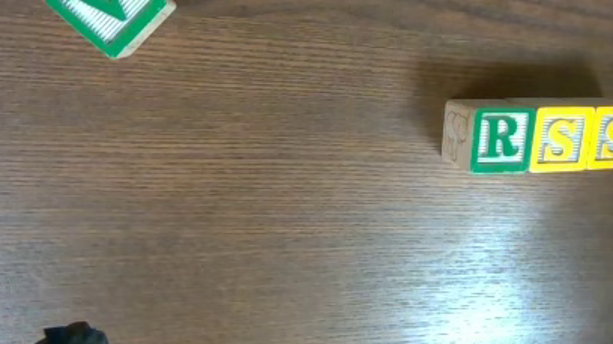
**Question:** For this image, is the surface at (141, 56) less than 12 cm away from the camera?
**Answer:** No.

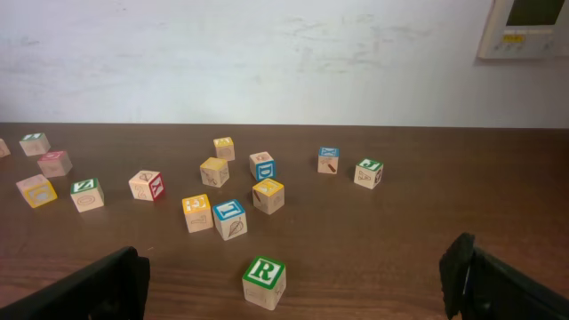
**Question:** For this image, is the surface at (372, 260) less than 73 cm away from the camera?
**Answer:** Yes.

